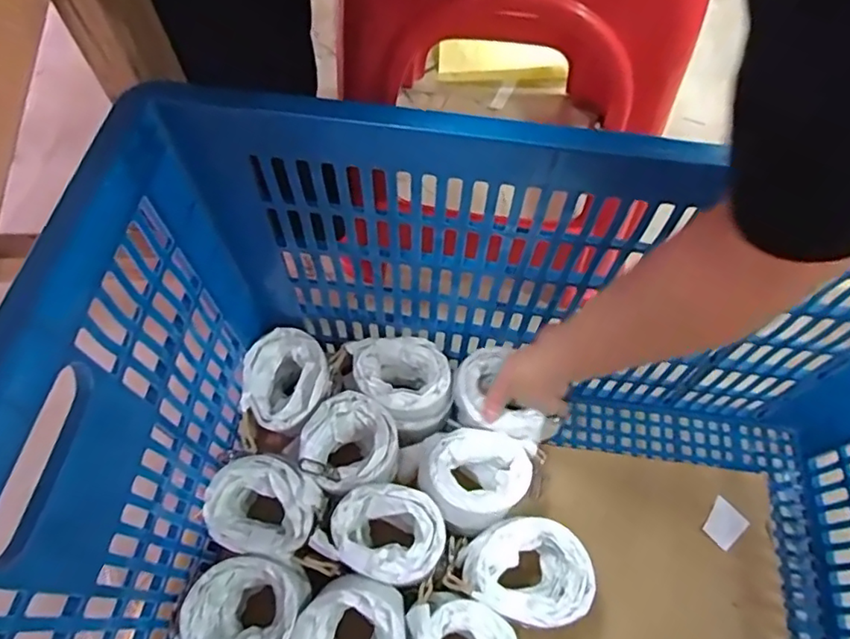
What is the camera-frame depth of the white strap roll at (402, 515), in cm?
56.8
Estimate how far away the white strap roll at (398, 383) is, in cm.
61.8
